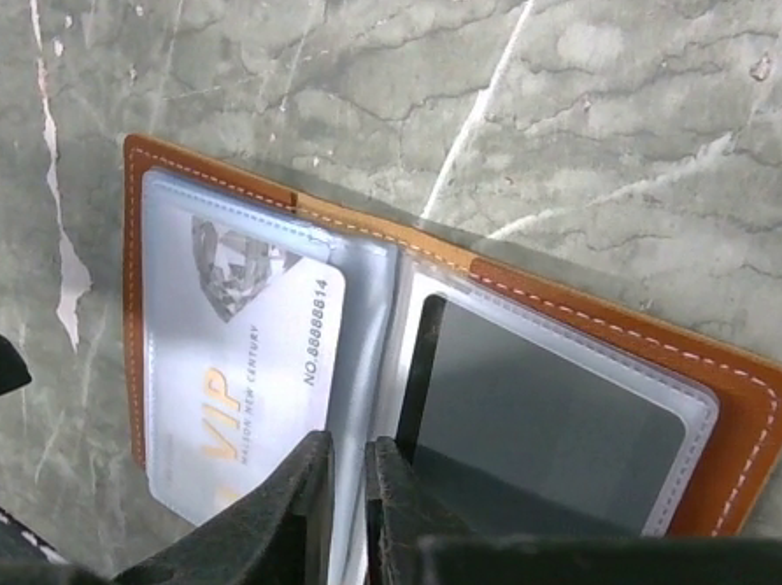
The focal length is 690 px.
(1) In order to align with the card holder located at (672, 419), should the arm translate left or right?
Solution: right
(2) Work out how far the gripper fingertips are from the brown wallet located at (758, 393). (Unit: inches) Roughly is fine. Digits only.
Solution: 3
